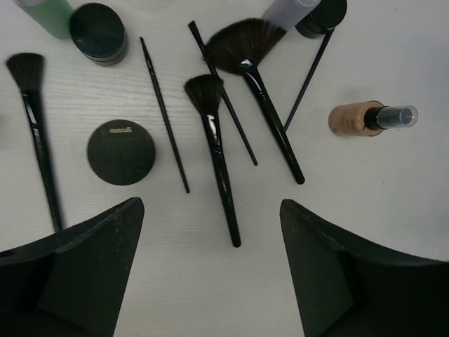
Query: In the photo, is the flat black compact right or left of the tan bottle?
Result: left
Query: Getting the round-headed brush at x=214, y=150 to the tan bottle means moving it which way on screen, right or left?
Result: right
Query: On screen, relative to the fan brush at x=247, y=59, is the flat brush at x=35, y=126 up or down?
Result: down
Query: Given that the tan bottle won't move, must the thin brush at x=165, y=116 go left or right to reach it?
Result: right
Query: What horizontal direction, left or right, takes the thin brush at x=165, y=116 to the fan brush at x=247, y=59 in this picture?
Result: right
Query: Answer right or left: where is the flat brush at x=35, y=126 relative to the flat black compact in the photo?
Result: left
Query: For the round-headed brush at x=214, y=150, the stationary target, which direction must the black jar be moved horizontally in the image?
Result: right
